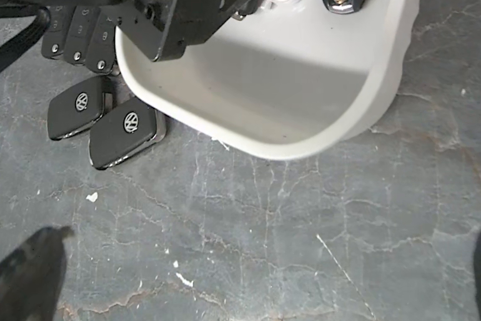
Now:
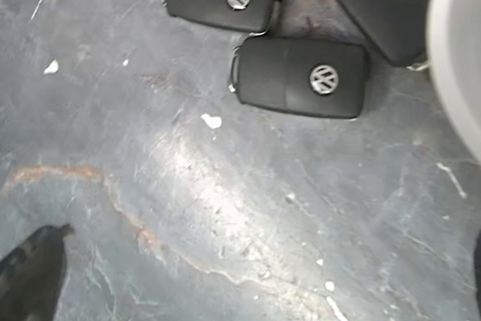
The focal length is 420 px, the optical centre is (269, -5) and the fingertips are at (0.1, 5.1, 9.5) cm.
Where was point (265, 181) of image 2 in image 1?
[127, 217]
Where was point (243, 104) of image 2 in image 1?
[104, 172]
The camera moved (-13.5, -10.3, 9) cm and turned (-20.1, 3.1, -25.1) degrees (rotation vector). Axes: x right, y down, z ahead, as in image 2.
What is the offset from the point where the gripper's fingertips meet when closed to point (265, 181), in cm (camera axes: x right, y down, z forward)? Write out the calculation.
In image 1: (127, 217)
Lens distortion: small
Corrected for the turn = (127, 217) rotated by (20.1, -3.1, 25.1) degrees = (69, -18)
Disparity in y = -18 - 181 = -199 px
Pixels from centre = -18 - (-5) = -13 px
Depth = (focal length × move down - pixels from centre × move ahead) / disparity = (420 × (-10.3) - (-13) × 9) / (-199) = (-4326 - (-117)) / (-199) = -4209 / (-199) = 21.2 cm
Right of the camera ≈ -0.2 cm
Down from the camera ≈ 8.7 cm
From the fingertips = (right, down, depth) - fingertips = (-0.2, 8.7, 21.2) - (0.1, 5.1, 9.5) = (-0.3, 3.6, 11.7) cm
Between the fingers? no
